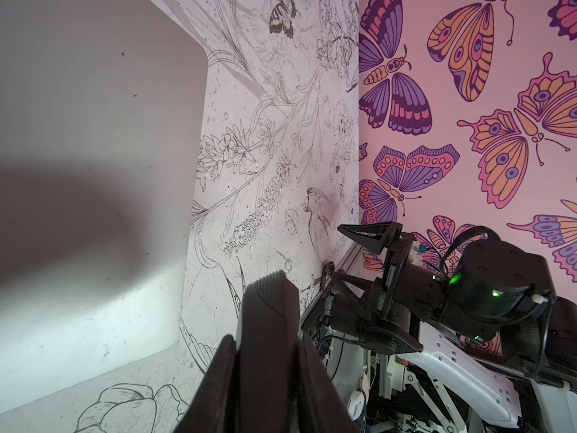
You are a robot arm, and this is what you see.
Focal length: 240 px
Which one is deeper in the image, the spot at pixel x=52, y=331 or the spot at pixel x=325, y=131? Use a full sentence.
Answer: Between the spot at pixel x=325, y=131 and the spot at pixel x=52, y=331, the one lying at greater depth is the spot at pixel x=325, y=131.
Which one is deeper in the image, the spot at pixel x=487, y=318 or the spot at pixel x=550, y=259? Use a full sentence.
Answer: Between the spot at pixel x=550, y=259 and the spot at pixel x=487, y=318, the one lying at greater depth is the spot at pixel x=550, y=259.
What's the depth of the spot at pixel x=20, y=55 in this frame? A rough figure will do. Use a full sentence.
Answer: The spot at pixel x=20, y=55 appears at a camera distance of 96 millimetres.
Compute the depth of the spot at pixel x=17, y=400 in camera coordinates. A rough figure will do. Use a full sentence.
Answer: The spot at pixel x=17, y=400 appears at a camera distance of 106 millimetres.
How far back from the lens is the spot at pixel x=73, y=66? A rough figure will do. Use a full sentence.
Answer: Seen from the camera, the spot at pixel x=73, y=66 lies at a depth of 113 millimetres.
